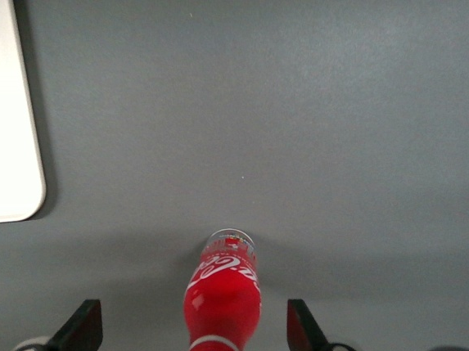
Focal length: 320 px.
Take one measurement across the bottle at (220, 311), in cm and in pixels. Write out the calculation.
Physical span ≈ 4.5 cm
Opposite edges: (184, 310), (260, 313)
Span in pixels = sqrt((260 - 184)^2 + (313 - 310)^2) = 76 px
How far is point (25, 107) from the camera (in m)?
0.298
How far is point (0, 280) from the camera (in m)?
0.327
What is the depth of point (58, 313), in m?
0.328
